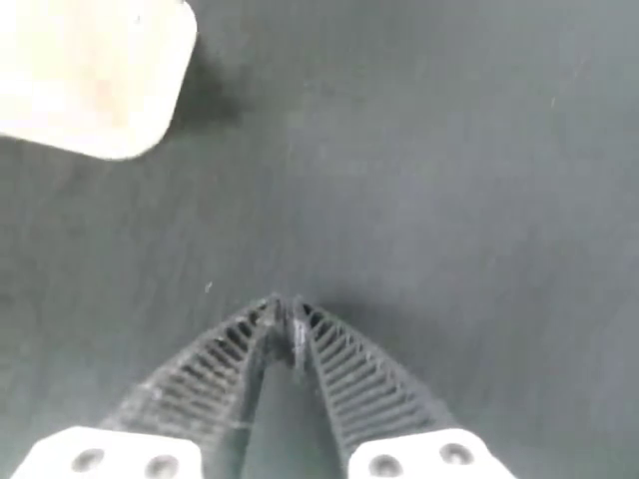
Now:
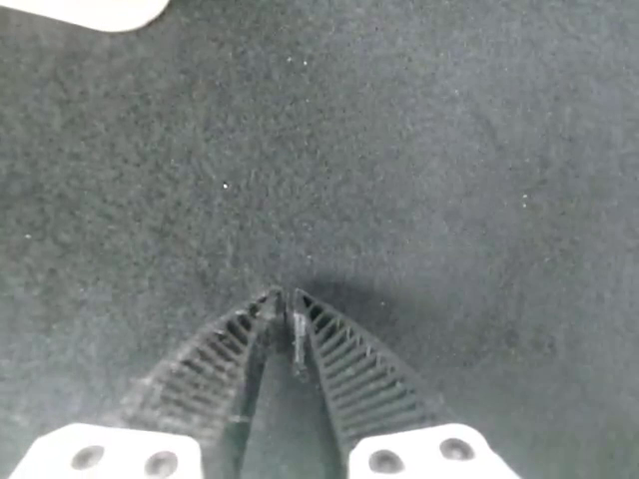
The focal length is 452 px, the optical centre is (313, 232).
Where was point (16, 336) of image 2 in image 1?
out of view
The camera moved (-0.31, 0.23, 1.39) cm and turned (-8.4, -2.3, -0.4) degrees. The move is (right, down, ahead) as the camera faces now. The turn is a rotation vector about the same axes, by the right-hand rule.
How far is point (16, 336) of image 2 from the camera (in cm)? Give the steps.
In image 1: out of view, so can't triangulate
Depth ≈ 12.4 cm
